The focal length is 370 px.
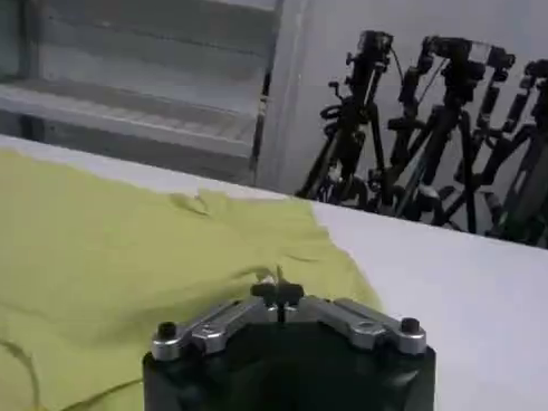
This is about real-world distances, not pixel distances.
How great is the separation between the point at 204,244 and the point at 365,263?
171 millimetres

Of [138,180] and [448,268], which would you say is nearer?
[448,268]

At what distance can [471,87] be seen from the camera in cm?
100.7

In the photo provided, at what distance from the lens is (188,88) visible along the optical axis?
131.7cm

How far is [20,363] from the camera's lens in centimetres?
21.2

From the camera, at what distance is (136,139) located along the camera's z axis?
138.8 cm

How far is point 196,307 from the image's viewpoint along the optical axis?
28.4 cm

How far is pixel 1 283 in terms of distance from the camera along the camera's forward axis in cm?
27.0

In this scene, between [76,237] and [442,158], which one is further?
[442,158]

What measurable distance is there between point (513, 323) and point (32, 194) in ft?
1.67

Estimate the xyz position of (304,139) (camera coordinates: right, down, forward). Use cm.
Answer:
(11.7, -25.9, 145.8)

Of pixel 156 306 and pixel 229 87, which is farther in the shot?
pixel 229 87

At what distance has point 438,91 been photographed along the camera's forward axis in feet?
4.18

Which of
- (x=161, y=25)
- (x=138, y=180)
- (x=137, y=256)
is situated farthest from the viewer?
(x=161, y=25)

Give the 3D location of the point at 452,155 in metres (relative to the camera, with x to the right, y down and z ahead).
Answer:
(0.565, -0.157, 1.179)

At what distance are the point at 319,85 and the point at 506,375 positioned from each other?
125.5cm

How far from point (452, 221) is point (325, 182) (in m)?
0.51

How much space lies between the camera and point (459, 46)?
3.201 feet

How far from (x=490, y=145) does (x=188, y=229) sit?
3.772 feet

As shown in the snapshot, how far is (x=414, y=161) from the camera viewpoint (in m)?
1.12

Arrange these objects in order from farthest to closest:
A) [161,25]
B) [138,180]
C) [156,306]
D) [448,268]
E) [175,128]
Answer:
[161,25]
[175,128]
[138,180]
[448,268]
[156,306]

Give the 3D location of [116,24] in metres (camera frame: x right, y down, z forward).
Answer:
(-0.544, -0.624, 1.268)

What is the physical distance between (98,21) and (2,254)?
1243mm
